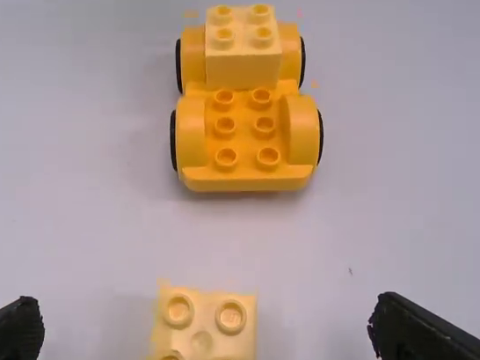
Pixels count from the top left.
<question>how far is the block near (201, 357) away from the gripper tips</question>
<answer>15mm.</answer>
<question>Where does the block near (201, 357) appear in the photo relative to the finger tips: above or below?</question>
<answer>Below.</answer>
